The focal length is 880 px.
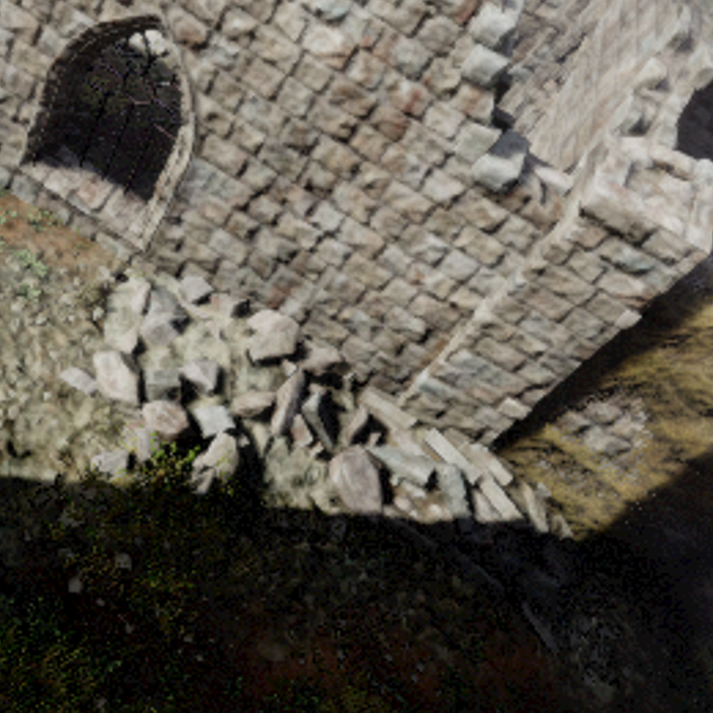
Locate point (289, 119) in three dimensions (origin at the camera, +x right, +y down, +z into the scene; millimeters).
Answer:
(-801, -2811, 9945)

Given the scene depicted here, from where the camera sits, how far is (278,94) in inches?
384

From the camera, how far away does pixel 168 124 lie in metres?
14.5

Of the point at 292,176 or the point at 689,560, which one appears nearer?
the point at 292,176

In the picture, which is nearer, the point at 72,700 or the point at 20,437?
the point at 72,700

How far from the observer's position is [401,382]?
12328 millimetres

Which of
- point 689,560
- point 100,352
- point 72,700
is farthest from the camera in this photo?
point 689,560

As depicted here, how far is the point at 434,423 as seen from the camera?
40.6 ft

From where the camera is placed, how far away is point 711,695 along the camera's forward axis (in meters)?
12.8

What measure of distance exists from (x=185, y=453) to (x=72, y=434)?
53.0 inches

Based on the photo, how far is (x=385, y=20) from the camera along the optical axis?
8790 millimetres

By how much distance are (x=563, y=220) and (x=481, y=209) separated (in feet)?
3.05

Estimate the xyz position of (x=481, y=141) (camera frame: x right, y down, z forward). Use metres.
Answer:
(1.35, -2.39, 9.39)

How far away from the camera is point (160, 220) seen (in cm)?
1149

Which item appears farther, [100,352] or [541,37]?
[541,37]

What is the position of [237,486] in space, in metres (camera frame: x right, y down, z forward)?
(-1.44, 1.44, 10.83)

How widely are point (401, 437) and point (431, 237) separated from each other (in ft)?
10.2

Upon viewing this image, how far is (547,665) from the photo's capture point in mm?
11724

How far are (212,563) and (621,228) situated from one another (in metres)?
5.65

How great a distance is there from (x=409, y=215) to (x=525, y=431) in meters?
3.58

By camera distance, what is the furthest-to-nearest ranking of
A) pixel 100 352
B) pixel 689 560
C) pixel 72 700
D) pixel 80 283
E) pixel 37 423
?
pixel 689 560 > pixel 80 283 > pixel 100 352 > pixel 37 423 > pixel 72 700

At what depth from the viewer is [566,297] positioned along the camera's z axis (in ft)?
33.4

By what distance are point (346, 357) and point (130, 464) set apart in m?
3.35
